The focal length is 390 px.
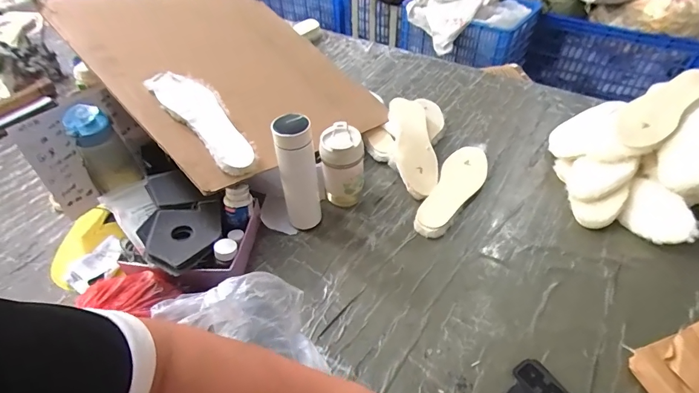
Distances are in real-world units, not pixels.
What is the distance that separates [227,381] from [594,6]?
2.165 meters

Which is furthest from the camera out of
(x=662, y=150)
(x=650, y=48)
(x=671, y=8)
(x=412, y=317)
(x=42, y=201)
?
(x=650, y=48)

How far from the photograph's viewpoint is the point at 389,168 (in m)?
0.870

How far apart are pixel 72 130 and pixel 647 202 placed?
38.53 inches

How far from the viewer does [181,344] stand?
346 millimetres

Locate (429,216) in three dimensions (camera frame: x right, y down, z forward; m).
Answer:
(0.154, 0.038, 0.750)

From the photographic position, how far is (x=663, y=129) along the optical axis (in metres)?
0.707

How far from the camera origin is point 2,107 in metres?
0.936

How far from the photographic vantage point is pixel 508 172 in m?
0.845

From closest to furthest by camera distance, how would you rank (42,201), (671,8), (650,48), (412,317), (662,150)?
(412,317) → (662,150) → (42,201) → (671,8) → (650,48)

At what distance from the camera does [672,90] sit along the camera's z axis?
2.413 feet

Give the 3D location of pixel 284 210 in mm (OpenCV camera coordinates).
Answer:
(-134, 28, 799)

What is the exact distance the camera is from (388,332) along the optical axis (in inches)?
23.99

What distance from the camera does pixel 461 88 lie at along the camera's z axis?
3.527 ft

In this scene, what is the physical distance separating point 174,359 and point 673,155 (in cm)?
83.1

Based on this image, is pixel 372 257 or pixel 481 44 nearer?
pixel 372 257

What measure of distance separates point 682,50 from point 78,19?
7.448ft

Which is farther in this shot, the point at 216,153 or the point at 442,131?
the point at 442,131

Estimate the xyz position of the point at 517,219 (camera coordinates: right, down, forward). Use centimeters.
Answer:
(32.6, 4.5, 75.1)

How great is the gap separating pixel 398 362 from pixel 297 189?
1.160 ft

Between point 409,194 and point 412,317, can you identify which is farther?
point 409,194

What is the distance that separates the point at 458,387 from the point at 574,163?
1.661ft

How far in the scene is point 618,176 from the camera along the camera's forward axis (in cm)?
72.2
